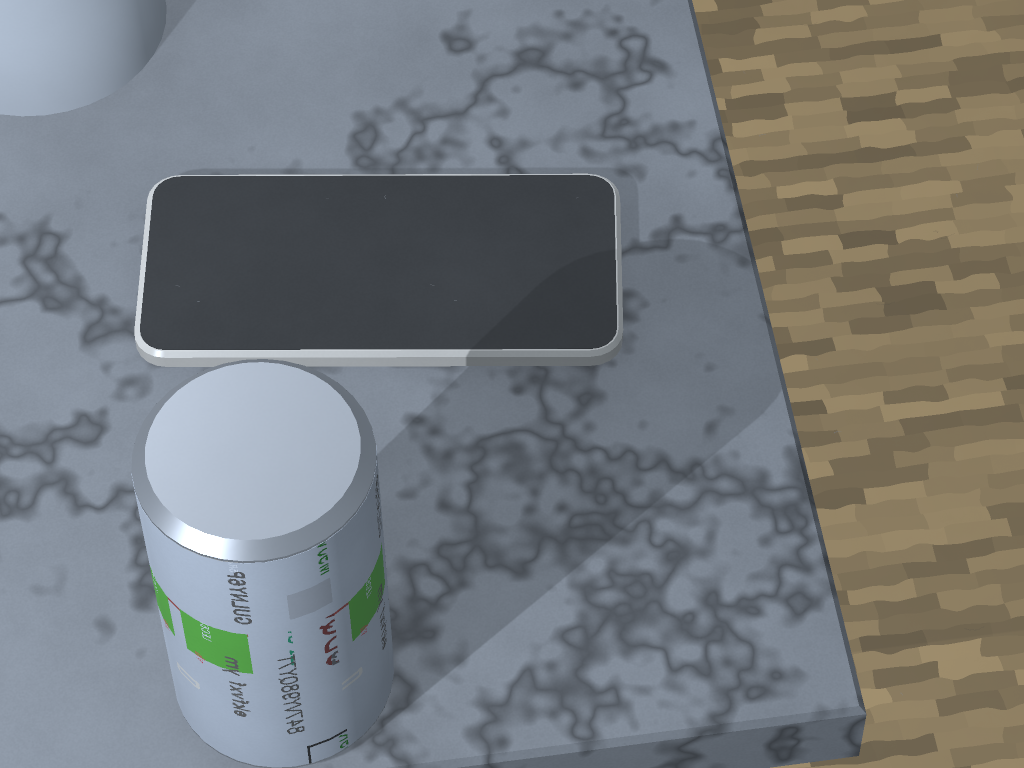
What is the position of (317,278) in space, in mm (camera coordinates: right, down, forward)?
(-64, -35, 964)

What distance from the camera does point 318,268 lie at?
96.7cm

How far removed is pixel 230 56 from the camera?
3.389ft

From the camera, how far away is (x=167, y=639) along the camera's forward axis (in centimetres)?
83.8

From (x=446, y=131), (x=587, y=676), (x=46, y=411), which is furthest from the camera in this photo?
(x=446, y=131)

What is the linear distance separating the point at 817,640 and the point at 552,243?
0.552ft

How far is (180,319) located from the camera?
95.5 centimetres

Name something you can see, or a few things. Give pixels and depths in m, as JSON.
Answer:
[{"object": "can", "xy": [268, 559], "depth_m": 0.770}]

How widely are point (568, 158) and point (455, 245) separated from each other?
5.9cm

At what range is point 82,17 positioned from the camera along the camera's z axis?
987mm

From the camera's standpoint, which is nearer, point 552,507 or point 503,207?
point 552,507

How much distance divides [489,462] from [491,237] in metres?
0.09

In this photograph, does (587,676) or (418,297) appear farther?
(418,297)

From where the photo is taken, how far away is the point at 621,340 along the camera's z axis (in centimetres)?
95.2

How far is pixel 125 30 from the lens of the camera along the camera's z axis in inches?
39.68

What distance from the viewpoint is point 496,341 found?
0.95 m

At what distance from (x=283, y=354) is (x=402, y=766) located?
152mm

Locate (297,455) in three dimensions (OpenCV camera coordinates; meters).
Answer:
(-0.057, 0.019, 0.785)
